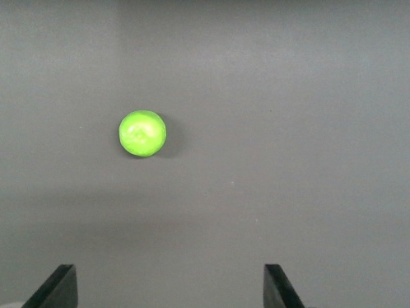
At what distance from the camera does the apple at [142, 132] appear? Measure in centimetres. approximately 49.8 centimetres
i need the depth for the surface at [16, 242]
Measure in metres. approximately 0.588 metres
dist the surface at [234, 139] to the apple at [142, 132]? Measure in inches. approximately 6.7 inches
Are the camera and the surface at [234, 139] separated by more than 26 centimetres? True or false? true
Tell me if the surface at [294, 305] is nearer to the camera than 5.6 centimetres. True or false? false
